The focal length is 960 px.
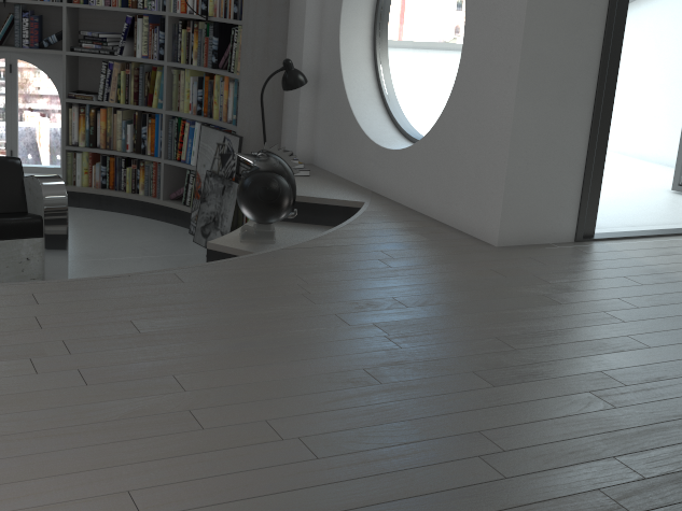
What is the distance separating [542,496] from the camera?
8.24ft

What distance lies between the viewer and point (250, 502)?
7.75ft

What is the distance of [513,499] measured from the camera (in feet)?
8.15

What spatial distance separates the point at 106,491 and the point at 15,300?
1484 millimetres

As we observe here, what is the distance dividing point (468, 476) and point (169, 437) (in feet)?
2.71

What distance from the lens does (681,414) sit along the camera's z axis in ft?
10.1

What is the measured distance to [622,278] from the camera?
460 centimetres

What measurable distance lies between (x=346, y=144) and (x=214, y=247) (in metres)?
1.52

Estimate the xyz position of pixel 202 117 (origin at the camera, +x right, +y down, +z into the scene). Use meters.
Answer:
(-1.06, -1.05, 7.26)

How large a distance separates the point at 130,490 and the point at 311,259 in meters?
2.21

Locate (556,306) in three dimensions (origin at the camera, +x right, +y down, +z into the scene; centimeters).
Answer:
(92, 22, 409)

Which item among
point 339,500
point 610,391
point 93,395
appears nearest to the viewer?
point 339,500

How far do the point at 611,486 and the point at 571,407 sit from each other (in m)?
0.51

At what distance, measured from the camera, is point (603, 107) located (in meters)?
5.10

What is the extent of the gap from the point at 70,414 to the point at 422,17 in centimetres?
3040

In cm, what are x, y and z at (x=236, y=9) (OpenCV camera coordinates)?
(-75, -177, 679)

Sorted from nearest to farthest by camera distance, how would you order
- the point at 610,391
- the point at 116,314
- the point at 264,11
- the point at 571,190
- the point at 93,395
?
the point at 93,395
the point at 610,391
the point at 116,314
the point at 571,190
the point at 264,11

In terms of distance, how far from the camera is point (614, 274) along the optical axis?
15.2ft

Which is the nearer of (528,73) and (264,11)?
(528,73)

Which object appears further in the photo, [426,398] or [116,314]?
[116,314]

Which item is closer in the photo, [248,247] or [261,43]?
[248,247]

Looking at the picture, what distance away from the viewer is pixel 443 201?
5406mm

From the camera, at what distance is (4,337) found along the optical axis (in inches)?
129
